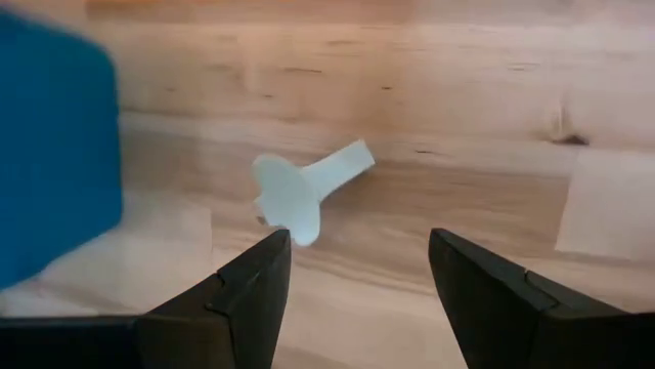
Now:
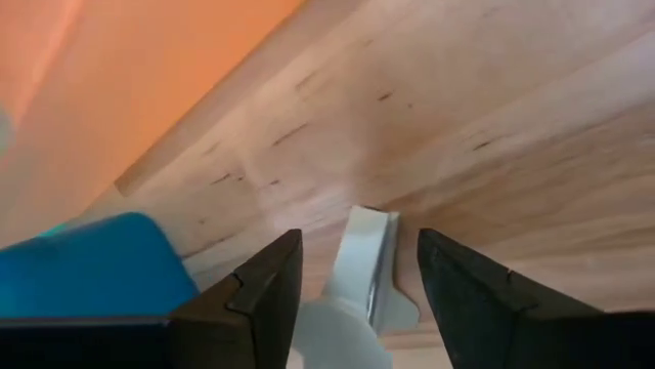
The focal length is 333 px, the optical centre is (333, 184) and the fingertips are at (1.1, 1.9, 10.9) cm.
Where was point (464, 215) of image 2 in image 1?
[388, 189]
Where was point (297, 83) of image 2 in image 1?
[332, 40]
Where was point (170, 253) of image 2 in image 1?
[112, 102]
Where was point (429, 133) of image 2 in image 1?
[398, 127]
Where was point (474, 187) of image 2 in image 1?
[402, 174]
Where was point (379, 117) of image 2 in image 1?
[374, 98]
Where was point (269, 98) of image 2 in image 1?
[303, 36]
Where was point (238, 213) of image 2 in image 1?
[216, 102]
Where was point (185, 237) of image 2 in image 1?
[141, 94]
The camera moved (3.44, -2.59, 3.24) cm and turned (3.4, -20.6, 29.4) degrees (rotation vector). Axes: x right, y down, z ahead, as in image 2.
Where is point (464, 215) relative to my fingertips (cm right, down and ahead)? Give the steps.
Match in image 1: (388, 189)
Lens distortion: small
With the camera's turn undone = (388, 189) rotated by (-3.4, 20.6, -29.4) degrees = (519, 146)
Shift in y = 146 - 215 = -69 px
Pixels from centre = 146 - 184 = -38 px
Depth = (focal length × move down - pixels from centre × move ahead) / shift = (333 × (-2.59) - (-38) × 3.24) / (-69) = (-862.47 - (-123.12)) / (-69) = -739.35 / (-69) = 10.7 cm
Right of the camera = (x - centre x) × depth / focal length = (464 - 333) × 10.7 / 333 = 4.2 cm
Down from the camera = (y - centre y) × depth / focal length = (215 - 184) × 10.7 / 333 = 1.0 cm
From the fingertips = (right, down, depth) - fingertips = (4.2, 1.0, 10.7) - (1.1, 1.9, 10.9) = (3.1, -0.9, -0.2) cm
Is that point where the fingertips would close? maybe
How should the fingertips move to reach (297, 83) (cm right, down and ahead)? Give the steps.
Match in image 1: (332, 40)
Lens distortion: small
With the camera's turn undone = (332, 40) rotated by (-3.4, 20.6, -29.4) degrees = (381, 48)
Shift in x = 381 - 297 = 84 px
Pixels from centre = 381 - 333 = 48 px
Depth = (focal length × move right - pixels from centre × move ahead) / shift = (333 × 3.44 - 48 × 3.24) / 84 = (1145.52 - 155.52) / 84 = 990 / 84 = 11.8 cm
Right of the camera = (x - centre x) × depth / focal length = (297 - 333) × 11.8 / 333 = -1.3 cm
Down from the camera = (y - centre y) × depth / focal length = (83 - 184) × 11.8 / 333 = -3.6 cm
From the fingertips = (right, down, depth) - fingertips = (-1.3, -3.6, 11.8) - (1.1, 1.9, 10.9) = (-2.4, -5.5, 0.9) cm
Is that point where the fingertips would close? no
